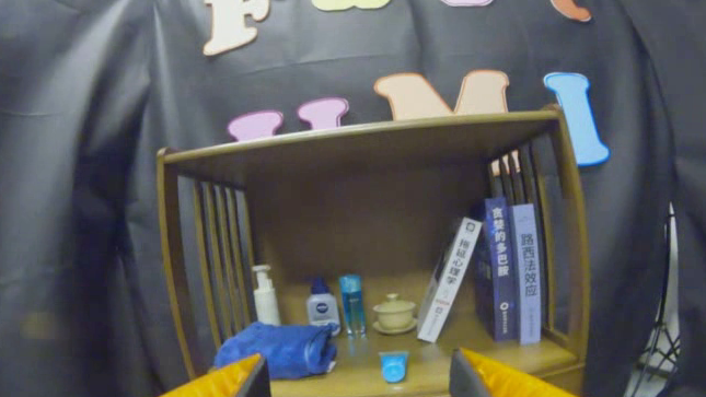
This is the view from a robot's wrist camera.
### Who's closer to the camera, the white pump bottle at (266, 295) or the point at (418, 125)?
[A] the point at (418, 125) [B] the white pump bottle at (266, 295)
A

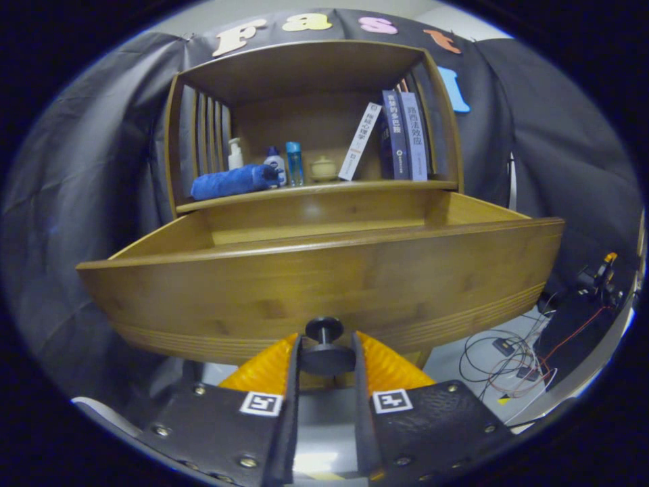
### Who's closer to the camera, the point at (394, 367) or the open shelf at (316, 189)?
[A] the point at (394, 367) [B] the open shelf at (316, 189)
A

